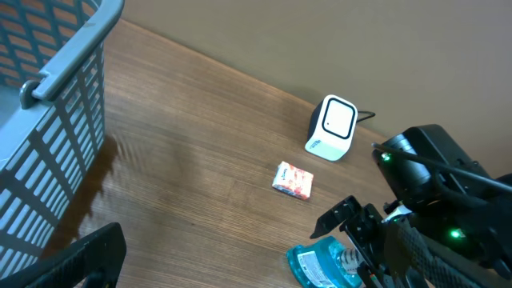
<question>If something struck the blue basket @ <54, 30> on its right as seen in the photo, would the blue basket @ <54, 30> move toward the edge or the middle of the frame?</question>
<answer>the edge</answer>
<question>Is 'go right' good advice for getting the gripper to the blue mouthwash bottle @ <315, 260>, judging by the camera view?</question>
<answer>yes</answer>
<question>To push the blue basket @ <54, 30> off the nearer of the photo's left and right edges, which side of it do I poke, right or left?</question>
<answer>right</answer>
